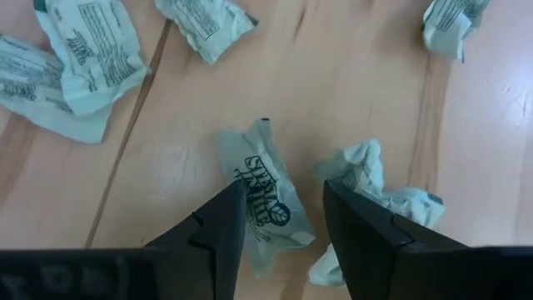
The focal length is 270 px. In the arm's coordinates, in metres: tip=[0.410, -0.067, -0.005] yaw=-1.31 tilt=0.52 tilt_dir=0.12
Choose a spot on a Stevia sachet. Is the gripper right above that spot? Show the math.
Stevia sachet: pixel (265, 204)
Going straight down, the gripper lands at: (290, 194)
Gap right in the image: about -0.010 m
Gap up in the image: about -0.003 m
Image right, in the arm's axes = (cos(yaw), sin(yaw)) = (cos(-1.31), sin(-1.31)) = (0.258, -0.966)
Image up, in the arm's axes = (-sin(yaw), cos(yaw)) = (0.966, 0.258)
Move = gap right * image right + gap up * image up = -0.010 * (0.258, -0.966) + (-0.003) * (0.966, 0.258) = (-0.005, 0.009) m
Goal = tip + move = (0.410, -0.067) + (-0.005, 0.009) = (0.405, -0.058) m
Distance to move = sqrt((-0.005)^2 + 0.009^2) = 0.010 m
Lined up (within 0.02 m)? 0.010 < 0.02, so yes
